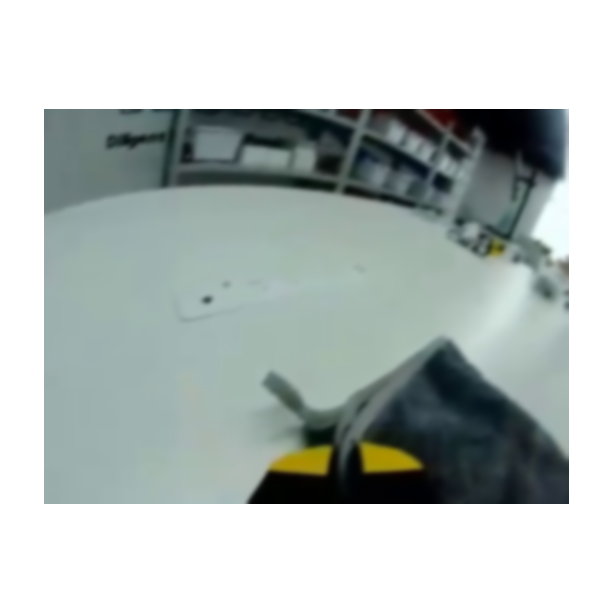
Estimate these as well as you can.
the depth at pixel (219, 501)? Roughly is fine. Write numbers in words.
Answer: eleven centimetres
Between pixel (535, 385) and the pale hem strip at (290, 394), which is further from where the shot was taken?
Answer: pixel (535, 385)
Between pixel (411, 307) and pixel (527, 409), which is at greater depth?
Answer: pixel (411, 307)
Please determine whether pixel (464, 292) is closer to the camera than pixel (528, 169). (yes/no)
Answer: yes
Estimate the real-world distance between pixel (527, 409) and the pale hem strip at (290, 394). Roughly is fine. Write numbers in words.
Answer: twenty-eight centimetres
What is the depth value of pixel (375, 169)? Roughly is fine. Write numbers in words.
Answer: two hundred eighty-four centimetres
